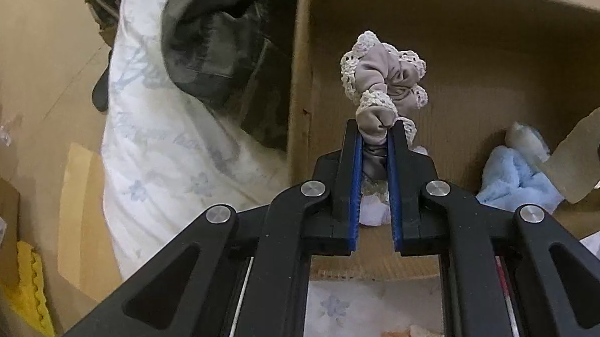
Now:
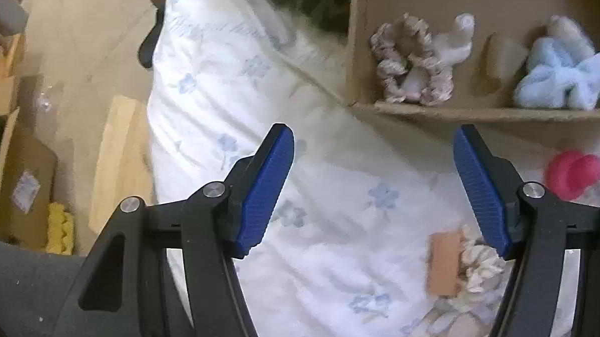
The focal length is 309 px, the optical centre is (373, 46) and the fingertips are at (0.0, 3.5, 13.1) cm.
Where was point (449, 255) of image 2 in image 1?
out of view
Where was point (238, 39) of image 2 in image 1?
[181, 152]
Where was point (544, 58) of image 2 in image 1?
[503, 173]
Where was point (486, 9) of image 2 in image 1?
[440, 118]
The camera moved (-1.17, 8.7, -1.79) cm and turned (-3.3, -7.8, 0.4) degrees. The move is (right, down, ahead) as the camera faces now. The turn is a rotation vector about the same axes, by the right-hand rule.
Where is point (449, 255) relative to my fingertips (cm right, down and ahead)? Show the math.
Same point in image 1: out of view, so can't triangulate
Estimated depth: about 18.5 cm
Right of the camera: about 5.6 cm
Down from the camera: about 15.4 cm
Offset = (right, down, depth) - fingertips = (5.6, 15.4, 18.5) - (0.0, 3.5, 13.1) = (5.6, 11.9, 5.4) cm
Between the fingers? no
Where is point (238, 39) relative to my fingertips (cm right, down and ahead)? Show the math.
Same point in image 1: (181, 152)
Lens distortion: too large to triangulate
Estimated depth: about 26.6 cm
Right of the camera: about -12.5 cm
Down from the camera: about -0.7 cm
Offset = (right, down, depth) - fingertips = (-12.5, -0.7, 26.6) - (0.0, 3.5, 13.1) = (-12.5, -4.2, 13.5) cm
Between the fingers? no
